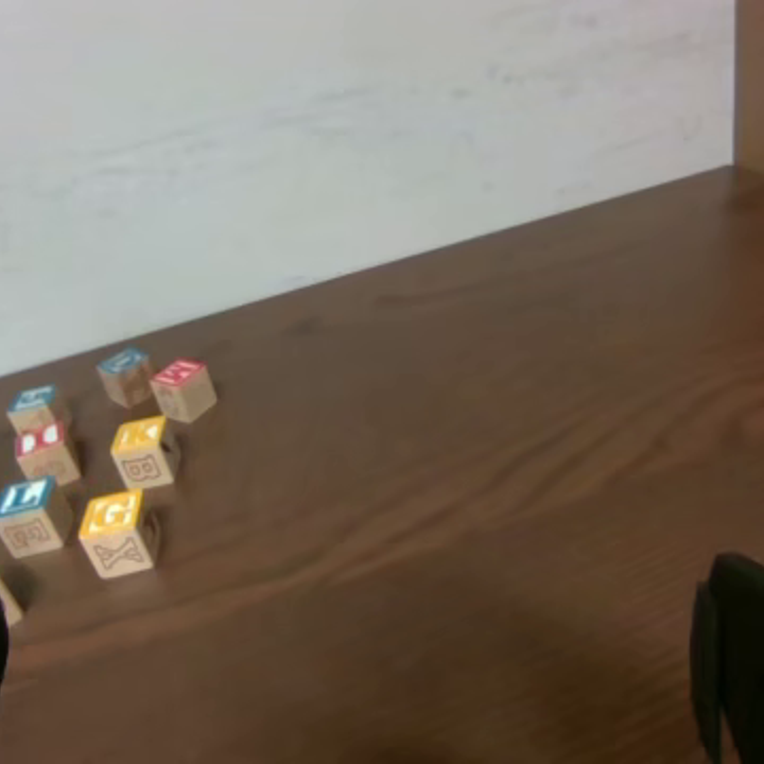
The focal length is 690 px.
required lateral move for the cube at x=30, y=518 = left
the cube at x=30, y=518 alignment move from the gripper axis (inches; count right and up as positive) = -7, -6
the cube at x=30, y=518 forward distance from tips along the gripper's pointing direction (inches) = 9
